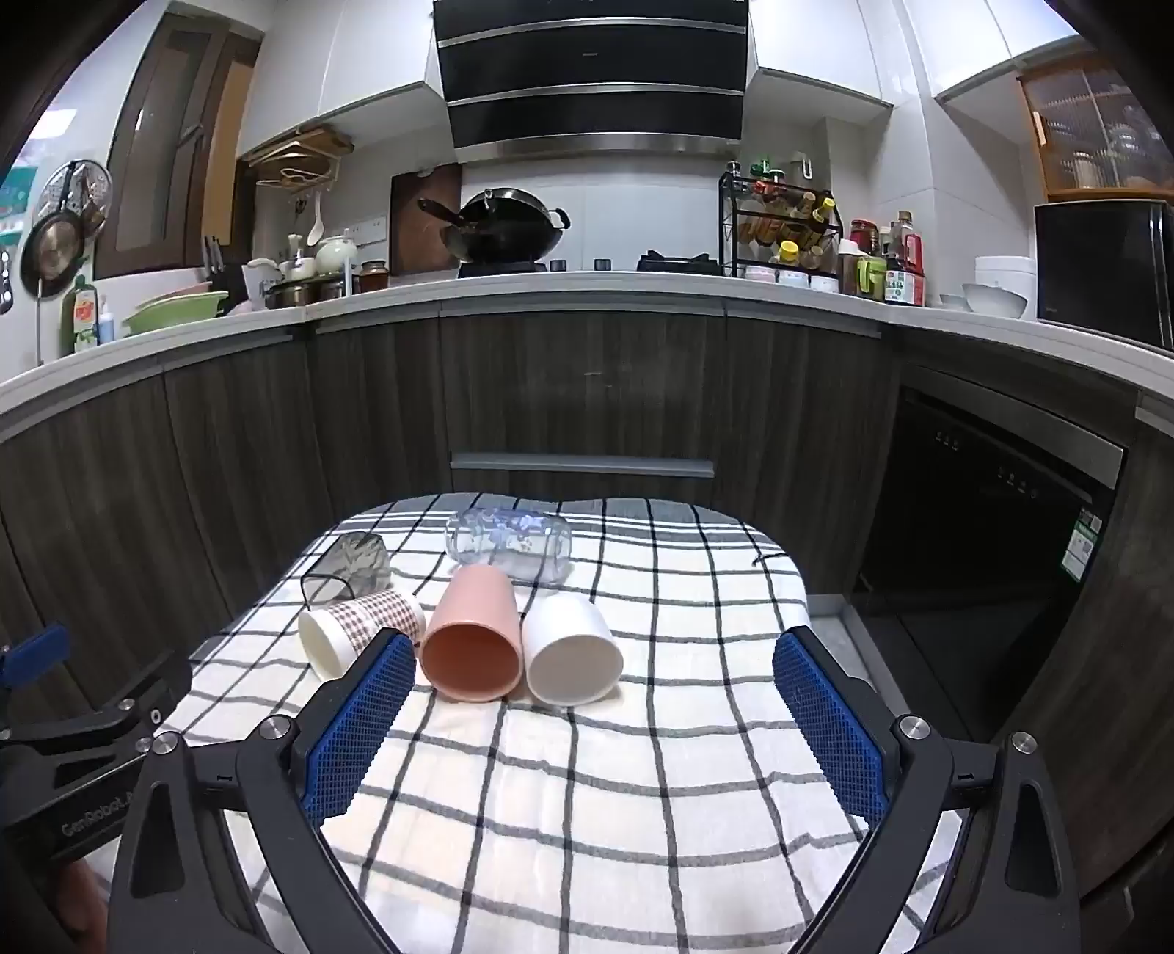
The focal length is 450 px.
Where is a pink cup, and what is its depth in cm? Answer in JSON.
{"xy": [470, 650], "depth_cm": 32.1}
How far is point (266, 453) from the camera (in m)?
0.813
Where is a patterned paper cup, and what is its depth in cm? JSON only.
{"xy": [336, 630], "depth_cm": 27.7}
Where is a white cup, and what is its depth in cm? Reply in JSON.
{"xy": [572, 654], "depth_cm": 28.9}
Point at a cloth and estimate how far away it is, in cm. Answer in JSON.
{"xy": [670, 813], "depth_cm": 22.1}
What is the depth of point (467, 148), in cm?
103.7
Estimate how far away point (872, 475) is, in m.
0.894
